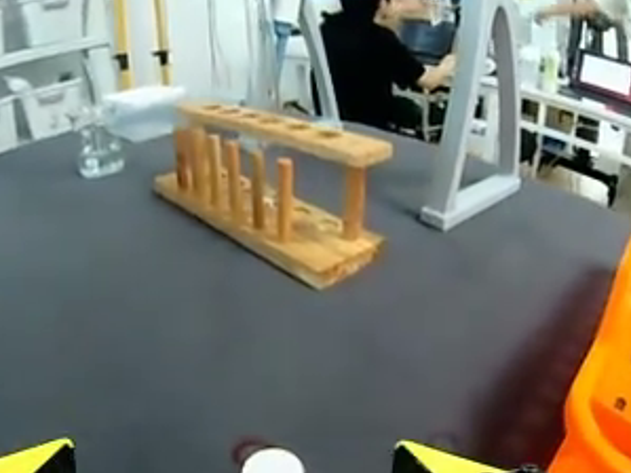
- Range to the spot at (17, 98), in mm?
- About 1512 mm from the camera.
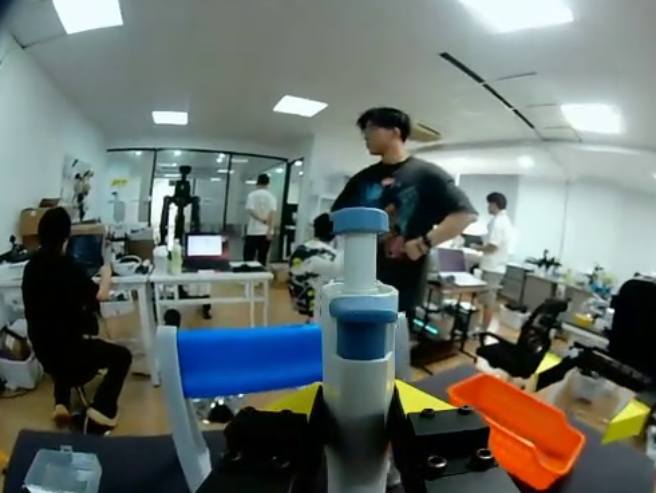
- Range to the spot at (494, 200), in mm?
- About 2564 mm from the camera.
